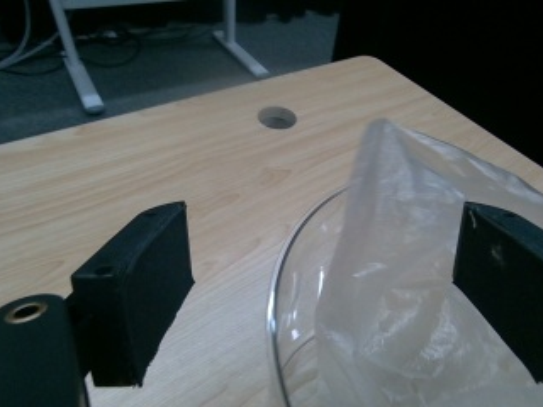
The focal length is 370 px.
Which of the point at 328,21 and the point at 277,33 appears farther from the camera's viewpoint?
the point at 328,21

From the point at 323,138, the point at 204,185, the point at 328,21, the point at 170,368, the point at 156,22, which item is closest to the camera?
the point at 170,368

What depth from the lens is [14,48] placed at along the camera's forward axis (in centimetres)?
167.9

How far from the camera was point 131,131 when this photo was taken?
427mm

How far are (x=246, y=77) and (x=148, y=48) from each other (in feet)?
1.750

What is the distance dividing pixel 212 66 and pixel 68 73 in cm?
63.4

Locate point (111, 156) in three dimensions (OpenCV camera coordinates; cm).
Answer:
(-16.9, -4.9, 39.7)

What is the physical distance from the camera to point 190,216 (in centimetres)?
35.3

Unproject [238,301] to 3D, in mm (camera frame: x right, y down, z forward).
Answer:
(-26, 79, 298)

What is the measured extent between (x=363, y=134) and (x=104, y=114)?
130.8 cm

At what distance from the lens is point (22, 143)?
1.305 feet

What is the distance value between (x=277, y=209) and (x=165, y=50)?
5.840ft

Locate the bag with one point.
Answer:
(403, 280)

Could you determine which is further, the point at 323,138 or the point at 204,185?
the point at 323,138

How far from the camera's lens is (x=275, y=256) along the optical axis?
0.330m

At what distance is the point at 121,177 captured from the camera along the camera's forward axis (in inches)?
14.89

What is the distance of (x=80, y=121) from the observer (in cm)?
144.0

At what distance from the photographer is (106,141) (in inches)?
16.21
